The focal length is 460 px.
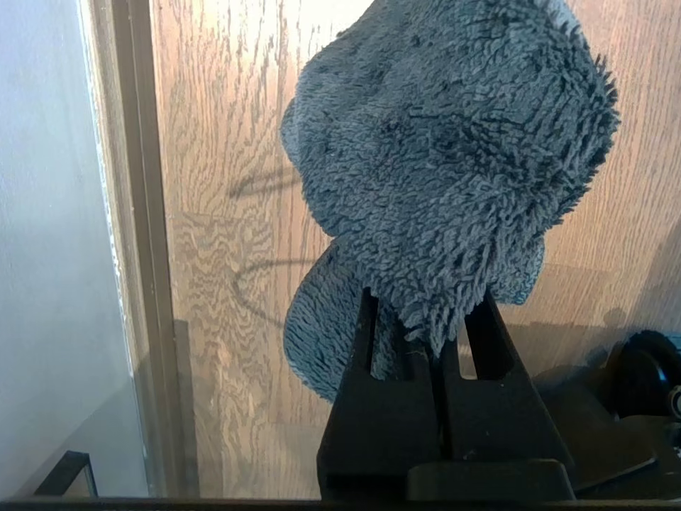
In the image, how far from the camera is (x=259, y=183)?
50.5cm

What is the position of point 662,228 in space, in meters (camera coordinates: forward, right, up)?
(0.482, 0.359, 0.030)

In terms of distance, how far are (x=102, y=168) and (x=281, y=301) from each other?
0.784 ft

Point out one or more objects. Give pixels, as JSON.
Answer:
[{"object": "cloth", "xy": [450, 148]}]

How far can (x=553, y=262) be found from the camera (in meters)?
0.515

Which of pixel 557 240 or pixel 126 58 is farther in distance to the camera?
pixel 557 240

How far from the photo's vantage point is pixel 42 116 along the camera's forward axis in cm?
35.1

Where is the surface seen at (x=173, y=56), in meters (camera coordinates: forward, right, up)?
(0.455, -0.157, 0.189)

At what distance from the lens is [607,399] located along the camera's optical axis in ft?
1.763

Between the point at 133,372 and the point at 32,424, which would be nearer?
the point at 32,424

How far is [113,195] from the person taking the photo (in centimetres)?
44.4

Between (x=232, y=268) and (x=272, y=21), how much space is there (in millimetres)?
269

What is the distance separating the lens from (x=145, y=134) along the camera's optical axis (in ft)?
1.523

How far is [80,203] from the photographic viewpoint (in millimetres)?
408

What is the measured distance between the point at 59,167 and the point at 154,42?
158mm

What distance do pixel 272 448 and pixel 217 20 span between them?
563 millimetres

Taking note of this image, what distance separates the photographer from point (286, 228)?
52.6 cm

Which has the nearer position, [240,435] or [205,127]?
[205,127]
